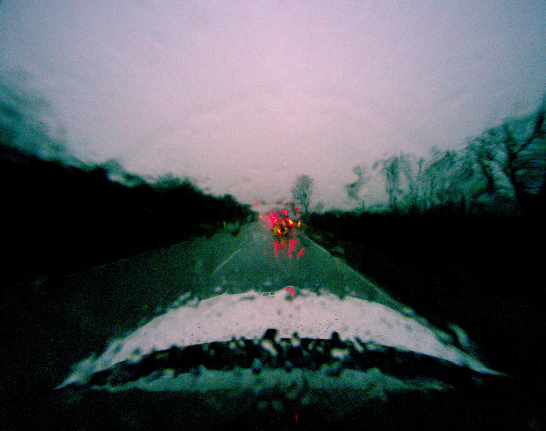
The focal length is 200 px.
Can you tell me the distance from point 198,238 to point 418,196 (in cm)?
5627

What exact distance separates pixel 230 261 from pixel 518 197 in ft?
153

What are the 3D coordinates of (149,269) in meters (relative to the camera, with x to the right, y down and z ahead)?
(-3.82, 1.62, 6.10)

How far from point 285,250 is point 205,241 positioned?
629 centimetres

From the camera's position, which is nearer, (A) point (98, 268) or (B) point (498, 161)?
(A) point (98, 268)

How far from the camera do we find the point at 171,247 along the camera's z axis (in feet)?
35.3

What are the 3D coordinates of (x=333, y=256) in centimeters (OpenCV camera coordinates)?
(211, 155, 757)

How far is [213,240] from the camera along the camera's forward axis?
42.1ft

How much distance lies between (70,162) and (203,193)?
1689 cm

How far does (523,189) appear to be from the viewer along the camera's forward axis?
105ft

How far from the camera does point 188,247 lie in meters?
10.3

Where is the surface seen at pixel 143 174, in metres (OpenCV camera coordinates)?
(-12.14, -3.58, 18.57)

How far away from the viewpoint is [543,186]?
29.9 m

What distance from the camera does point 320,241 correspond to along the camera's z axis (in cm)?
1163

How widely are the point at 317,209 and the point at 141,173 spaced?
24.7 meters

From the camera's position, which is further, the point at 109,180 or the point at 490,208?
the point at 490,208

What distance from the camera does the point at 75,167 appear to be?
11.1 meters

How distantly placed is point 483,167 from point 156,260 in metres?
48.1

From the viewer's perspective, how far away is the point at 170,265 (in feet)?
21.0

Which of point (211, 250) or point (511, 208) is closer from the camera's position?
point (211, 250)

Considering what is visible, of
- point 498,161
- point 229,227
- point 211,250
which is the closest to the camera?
point 211,250

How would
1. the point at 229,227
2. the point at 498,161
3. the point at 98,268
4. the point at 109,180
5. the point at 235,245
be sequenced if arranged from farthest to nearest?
the point at 498,161
the point at 229,227
the point at 109,180
the point at 235,245
the point at 98,268

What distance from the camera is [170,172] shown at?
957 inches
